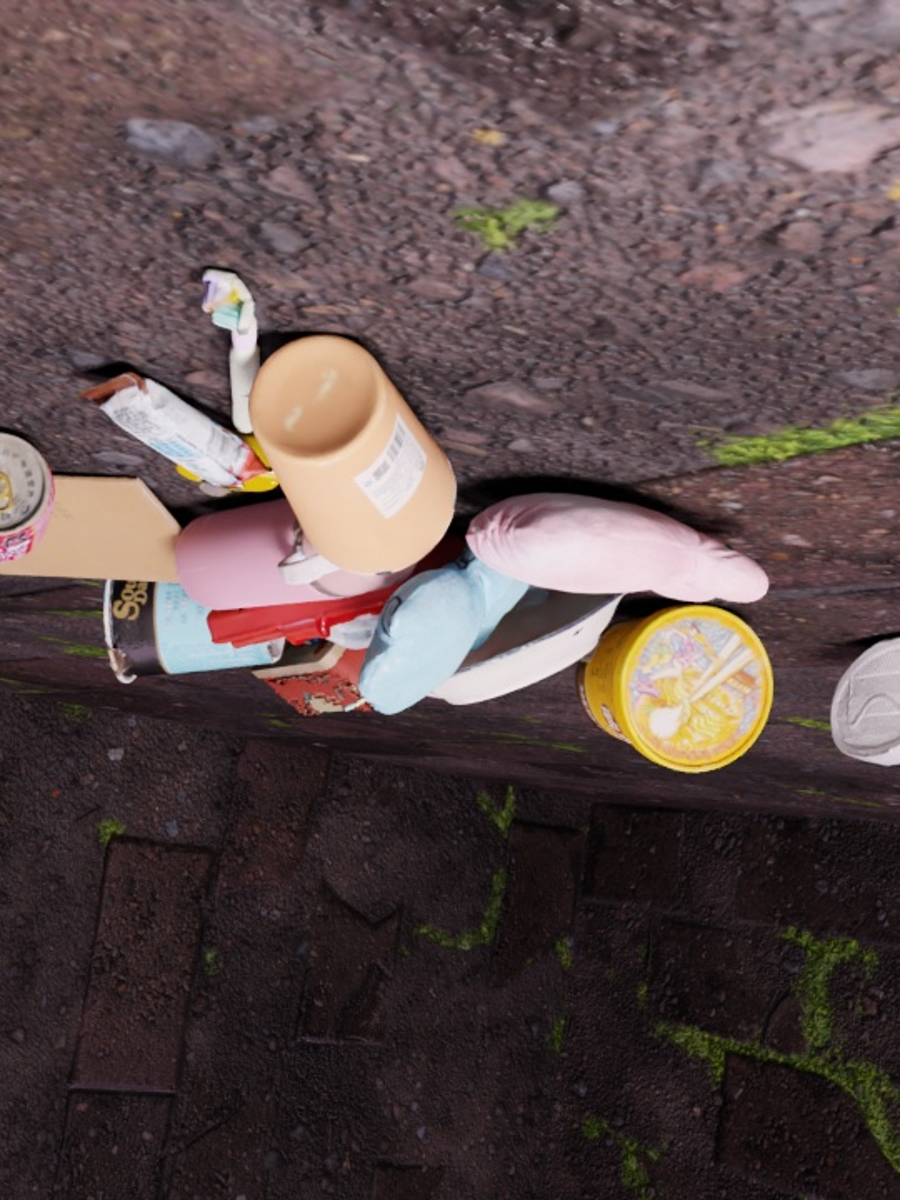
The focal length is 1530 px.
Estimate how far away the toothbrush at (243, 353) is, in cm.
66.7
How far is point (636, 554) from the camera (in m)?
0.811
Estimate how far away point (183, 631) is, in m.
1.103
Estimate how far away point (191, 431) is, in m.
0.740
